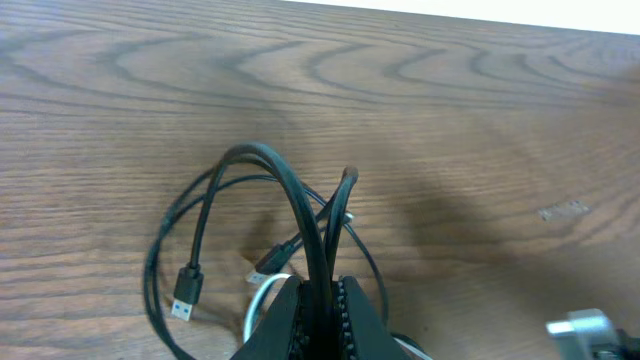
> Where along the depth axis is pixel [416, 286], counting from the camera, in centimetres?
31.2 cm
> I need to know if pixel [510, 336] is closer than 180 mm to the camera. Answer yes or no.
no
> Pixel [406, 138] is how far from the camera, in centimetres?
37.2 cm
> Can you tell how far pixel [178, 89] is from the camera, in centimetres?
31.7 cm
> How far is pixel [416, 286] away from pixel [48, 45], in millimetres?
412 mm
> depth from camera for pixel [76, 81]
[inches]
11.5 in
